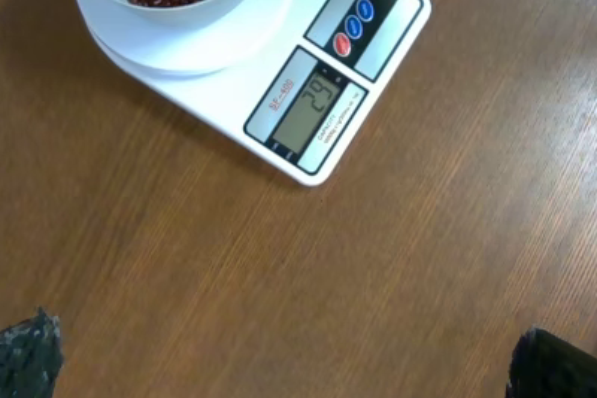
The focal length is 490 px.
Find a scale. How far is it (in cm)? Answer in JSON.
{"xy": [281, 72], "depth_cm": 31.3}
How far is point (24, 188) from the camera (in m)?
0.329
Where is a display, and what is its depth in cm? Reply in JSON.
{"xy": [320, 91], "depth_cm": 31.4}
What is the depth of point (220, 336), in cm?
31.2
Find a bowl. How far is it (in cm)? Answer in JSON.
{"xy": [188, 15], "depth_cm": 27.2}
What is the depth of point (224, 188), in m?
0.326
